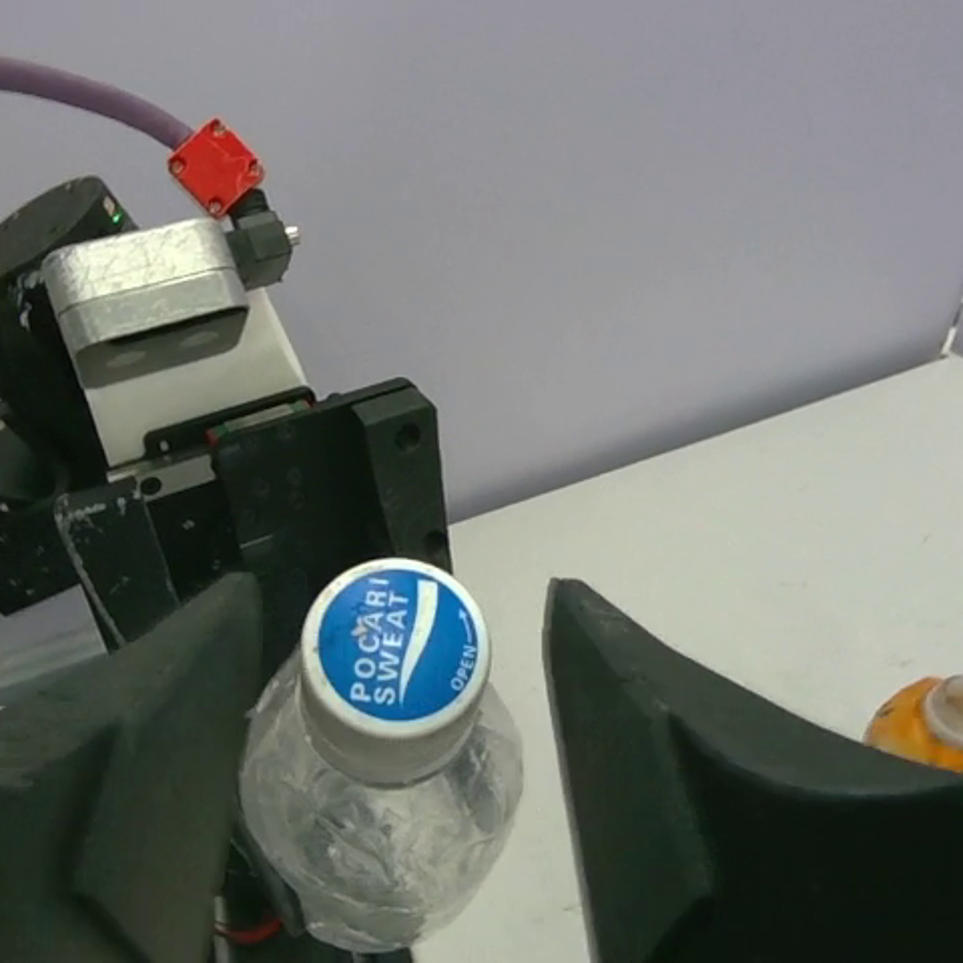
- If the white cap at (396,653) is towed to the left on screen, is it being pulled toward the orange bottle at (933,723)?
- no
- If the camera had to face the orange bottle at (933,723) squarely, which way would it rotate, left or right?
- right
- Dragging both straight at the camera, does the orange bottle at (933,723) reach it before the white cap at (396,653)?
- no
